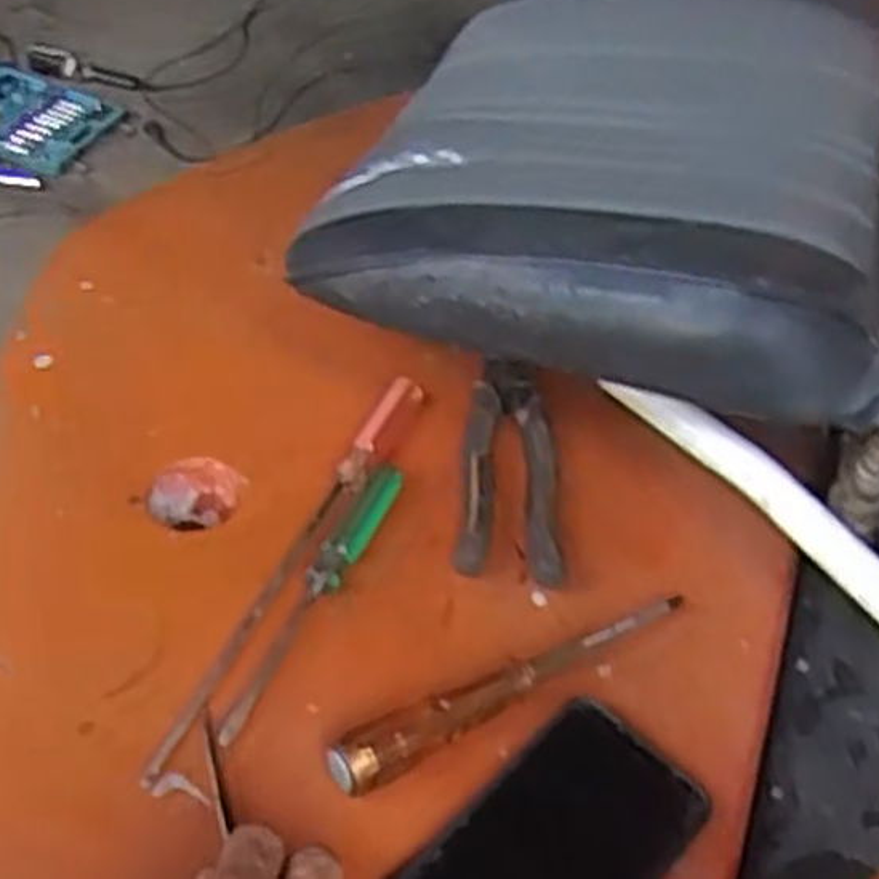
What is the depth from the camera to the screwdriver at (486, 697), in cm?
59.4
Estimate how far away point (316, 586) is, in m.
0.621
